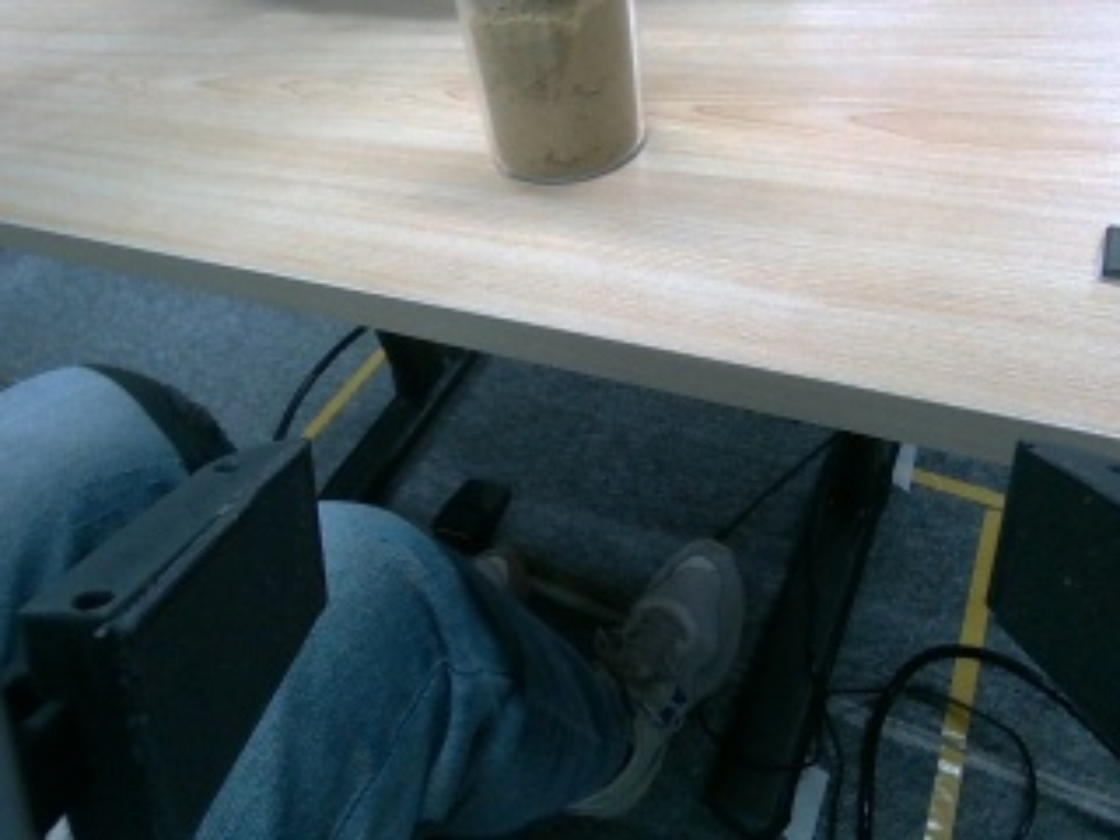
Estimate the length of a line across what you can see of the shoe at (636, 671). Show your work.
True size ≈ 8.6 cm
Opposite edges: (595, 642), (689, 709)
Apparent size = √((689 − 595)² + (709 − 642)²) = 115 px
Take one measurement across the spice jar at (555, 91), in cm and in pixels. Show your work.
True size ≈ 4.7 cm
Opposite edges: (484, 91), (638, 91)
Apparent size = 638 − 484 = 154 px
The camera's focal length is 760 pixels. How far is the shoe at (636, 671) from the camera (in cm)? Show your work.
Distance = focal length × true size ÷ apparent size = 760 × 8.6 ÷ 115 = 56.8 cm
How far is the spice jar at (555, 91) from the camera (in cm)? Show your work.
Distance = focal length × true size ÷ apparent size = 760 × 4.7 ÷ 154 = 23.2 cm
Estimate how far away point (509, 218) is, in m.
0.236
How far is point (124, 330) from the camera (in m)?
1.074
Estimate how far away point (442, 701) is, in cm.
24.5
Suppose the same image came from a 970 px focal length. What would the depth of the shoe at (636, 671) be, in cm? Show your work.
Distance = focal length × true size ÷ apparent size = 970 × 8.6 ÷ 115 = 72.5 cm
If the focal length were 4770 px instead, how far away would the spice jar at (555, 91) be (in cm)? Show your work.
Distance = focal length × true size ÷ apparent size = 4770 × 4.7 ÷ 154 = 145.6 cm
